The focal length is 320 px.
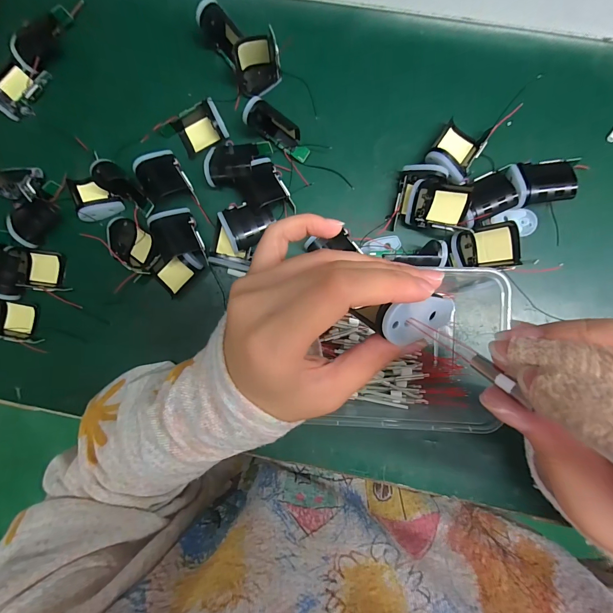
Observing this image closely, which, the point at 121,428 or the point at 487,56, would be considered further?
the point at 487,56

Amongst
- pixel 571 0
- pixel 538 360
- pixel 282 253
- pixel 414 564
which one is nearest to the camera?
pixel 538 360

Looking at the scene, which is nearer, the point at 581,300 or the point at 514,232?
the point at 514,232

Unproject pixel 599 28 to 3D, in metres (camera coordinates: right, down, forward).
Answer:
(0.244, -0.232, 0.268)

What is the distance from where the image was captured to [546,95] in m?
0.264

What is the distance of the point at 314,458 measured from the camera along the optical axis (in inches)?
11.06

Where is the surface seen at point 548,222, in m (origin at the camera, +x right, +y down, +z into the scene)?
(0.199, -0.069, 0.265)

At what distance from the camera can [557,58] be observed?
0.262 metres

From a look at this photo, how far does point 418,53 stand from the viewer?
0.891 feet

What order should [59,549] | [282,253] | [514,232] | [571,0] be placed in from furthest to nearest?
1. [571,0]
2. [514,232]
3. [59,549]
4. [282,253]

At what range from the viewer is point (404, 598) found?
192 millimetres

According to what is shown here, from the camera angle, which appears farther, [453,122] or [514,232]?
[453,122]

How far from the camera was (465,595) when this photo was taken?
0.199 metres

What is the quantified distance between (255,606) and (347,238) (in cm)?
24.3

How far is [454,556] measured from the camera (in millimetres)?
226

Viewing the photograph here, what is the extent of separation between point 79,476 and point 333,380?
202mm

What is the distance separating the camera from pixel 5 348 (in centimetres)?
28.6

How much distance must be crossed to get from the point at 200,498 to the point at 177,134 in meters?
0.325

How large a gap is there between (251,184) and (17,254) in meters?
0.213

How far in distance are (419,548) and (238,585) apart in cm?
12.9

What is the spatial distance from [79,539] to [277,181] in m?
0.277

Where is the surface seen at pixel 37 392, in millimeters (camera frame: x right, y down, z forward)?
(-243, 78, 291)

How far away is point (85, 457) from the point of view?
0.224 meters
